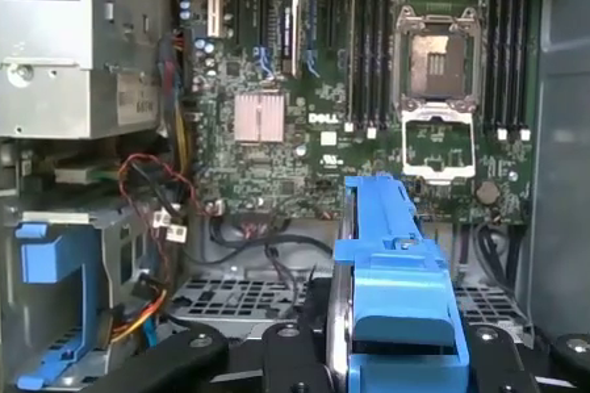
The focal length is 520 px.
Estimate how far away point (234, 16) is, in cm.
45.4
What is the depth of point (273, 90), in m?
0.457
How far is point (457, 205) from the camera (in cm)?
47.2
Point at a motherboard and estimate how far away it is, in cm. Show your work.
Position in the image: (363, 41)
Opposite edges: (185, 46), (536, 53)
Span in the image = sqrt((536 - 185)^2 + (53 - 46)^2) = 351 px
Actual span: about 31.2 cm
Distance from the camera = focal length * actual span / span in the image = 520 * 31.2 / 351 = 46.2 cm
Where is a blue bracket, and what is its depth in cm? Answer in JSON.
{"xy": [53, 255], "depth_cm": 33.9}
